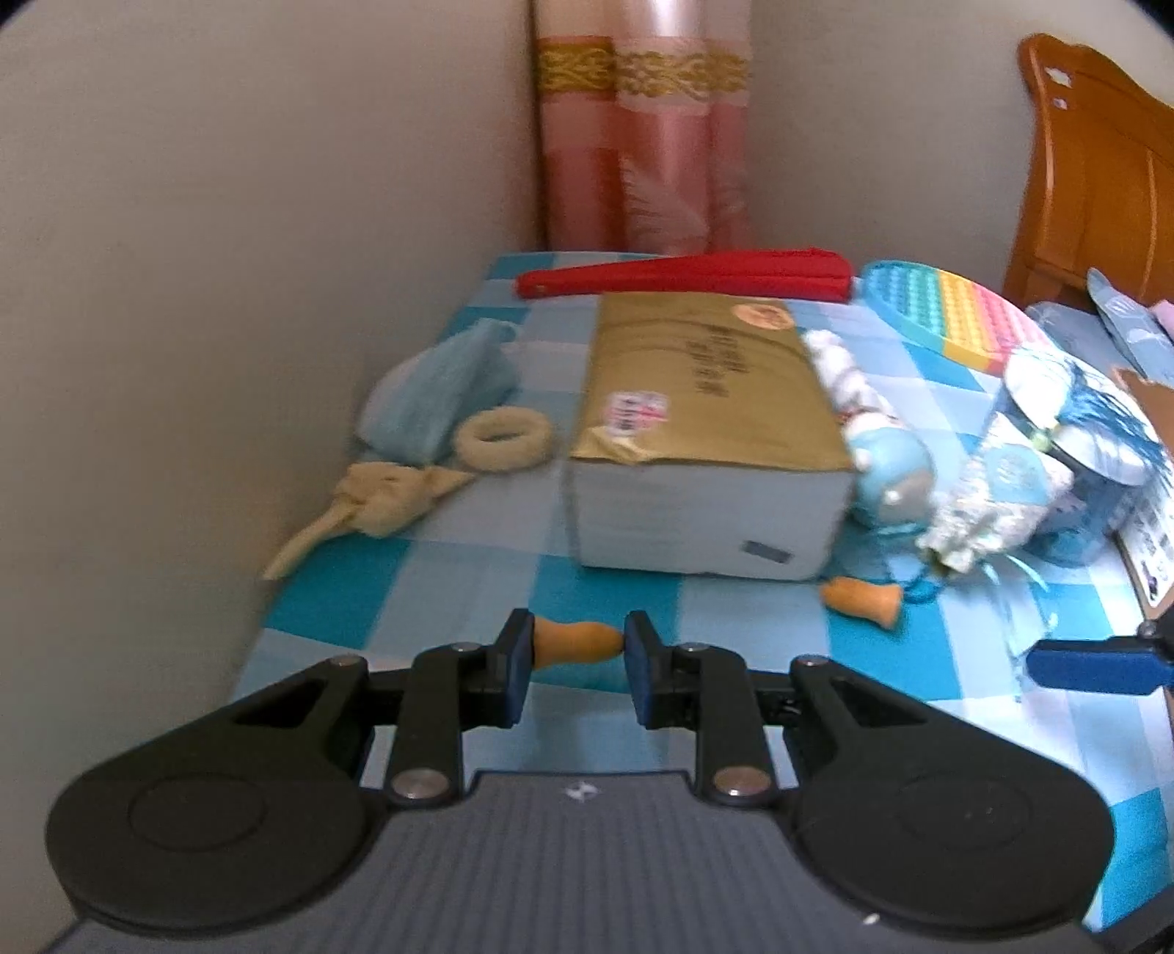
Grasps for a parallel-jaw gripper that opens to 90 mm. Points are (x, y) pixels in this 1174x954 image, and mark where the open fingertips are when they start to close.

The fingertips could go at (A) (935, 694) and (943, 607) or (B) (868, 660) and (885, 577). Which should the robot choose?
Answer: B

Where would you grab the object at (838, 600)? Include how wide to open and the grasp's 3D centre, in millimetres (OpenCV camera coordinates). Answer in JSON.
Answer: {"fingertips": [[843, 643], [884, 582]], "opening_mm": 38, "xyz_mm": [109, 45, 187]}

